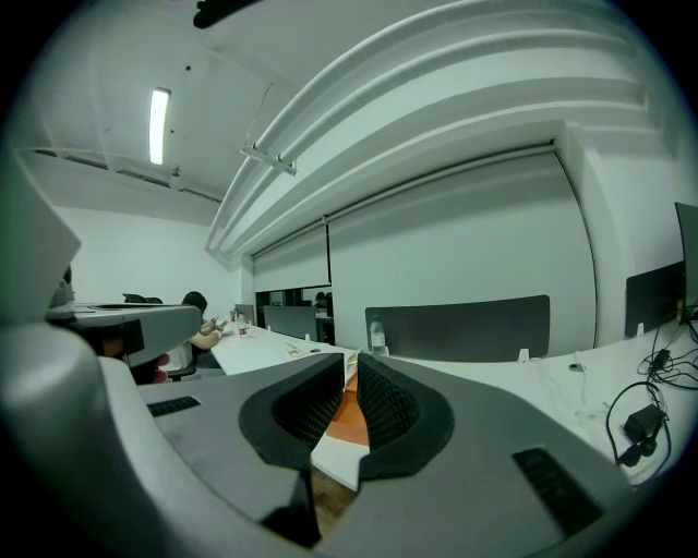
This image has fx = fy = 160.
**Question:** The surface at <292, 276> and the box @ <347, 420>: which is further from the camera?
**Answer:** the surface at <292, 276>

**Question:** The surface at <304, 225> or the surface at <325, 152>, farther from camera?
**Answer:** the surface at <304, 225>

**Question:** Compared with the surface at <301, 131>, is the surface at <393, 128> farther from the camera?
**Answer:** no

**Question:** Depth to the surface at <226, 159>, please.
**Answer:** 1.98 metres

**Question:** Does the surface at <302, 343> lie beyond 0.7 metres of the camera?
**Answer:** yes

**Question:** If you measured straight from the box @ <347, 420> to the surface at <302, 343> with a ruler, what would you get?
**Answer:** 0.83 metres

